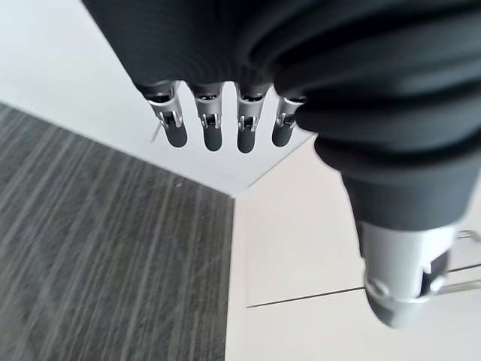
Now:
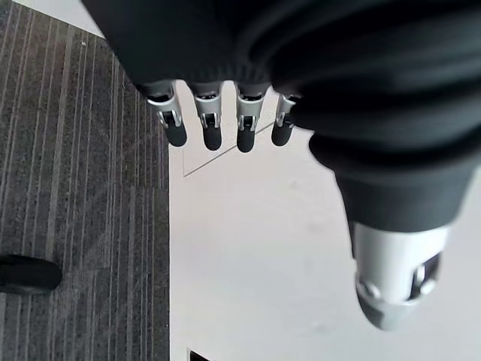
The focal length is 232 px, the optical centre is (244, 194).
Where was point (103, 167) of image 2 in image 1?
[180, 297]
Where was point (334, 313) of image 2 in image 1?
out of view
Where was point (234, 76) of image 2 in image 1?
on the gripper
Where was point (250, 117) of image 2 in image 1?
on the gripper
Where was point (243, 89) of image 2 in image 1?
on the gripper
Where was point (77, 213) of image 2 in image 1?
[151, 348]
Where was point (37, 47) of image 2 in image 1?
[152, 196]
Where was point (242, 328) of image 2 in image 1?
out of view
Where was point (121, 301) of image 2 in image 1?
out of view
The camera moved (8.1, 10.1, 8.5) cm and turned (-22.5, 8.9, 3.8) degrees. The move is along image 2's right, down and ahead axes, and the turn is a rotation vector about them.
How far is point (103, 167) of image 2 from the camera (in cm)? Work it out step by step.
Same point in image 1: (180, 297)
Lens distortion: small
Without the rotation = (180, 297) rotated by (22.5, -8.9, -3.8) degrees = (151, 207)
Shift in x = 151 - 103 = 48 px
Pixels from centre = 151 - 244 = -93 px
Depth = (focal length * move right - pixels from centre * move ahead) / shift = (232 * 8.1 - (-93) * 8.5) / 48 = (1879.2 - (-790.5)) / 48 = 2669.7 / 48 = 55.6 cm
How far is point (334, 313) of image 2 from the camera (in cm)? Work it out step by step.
Same point in image 1: out of view, so can't triangulate
Depth by eye: about 24.7 cm
